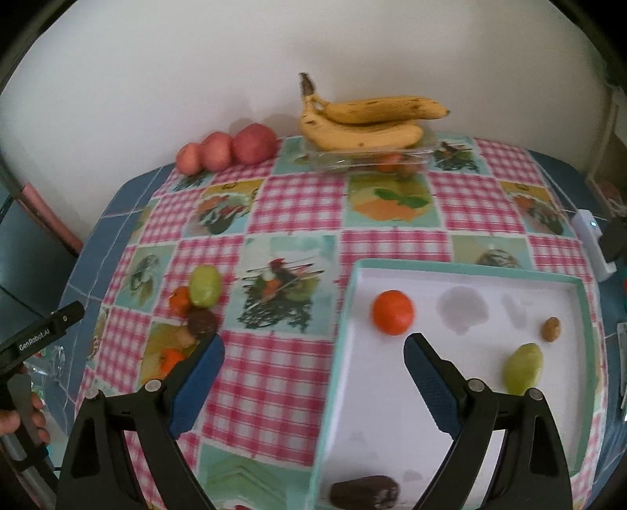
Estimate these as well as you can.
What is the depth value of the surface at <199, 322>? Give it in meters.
0.223
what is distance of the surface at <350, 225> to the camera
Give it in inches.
10.6
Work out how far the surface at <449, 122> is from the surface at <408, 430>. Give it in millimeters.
471
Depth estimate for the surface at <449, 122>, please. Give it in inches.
12.9
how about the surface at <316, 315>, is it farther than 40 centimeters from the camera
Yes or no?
no
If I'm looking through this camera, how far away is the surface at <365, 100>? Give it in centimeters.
26.4
